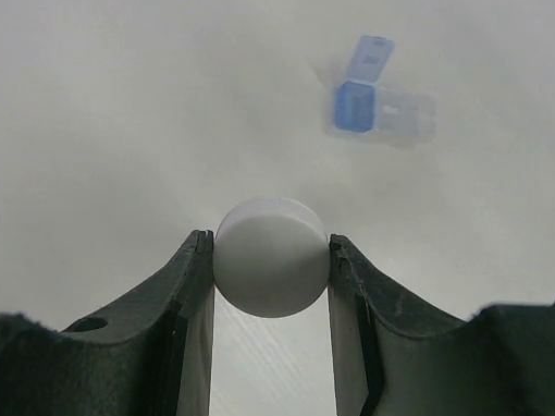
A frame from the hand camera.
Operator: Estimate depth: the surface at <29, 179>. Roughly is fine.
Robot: 294 mm
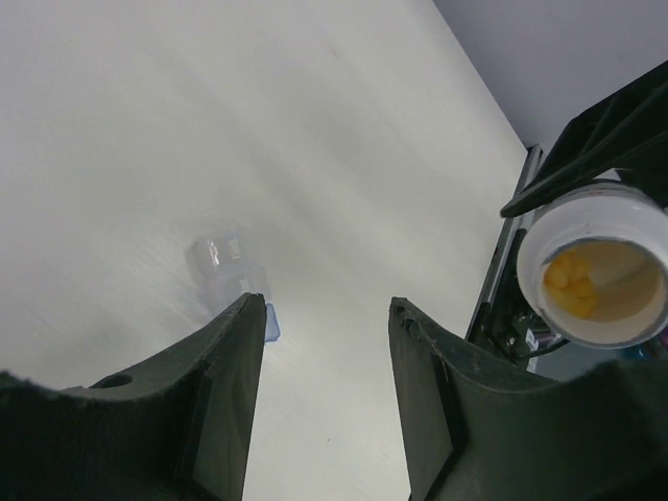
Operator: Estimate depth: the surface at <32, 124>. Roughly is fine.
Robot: 249 mm
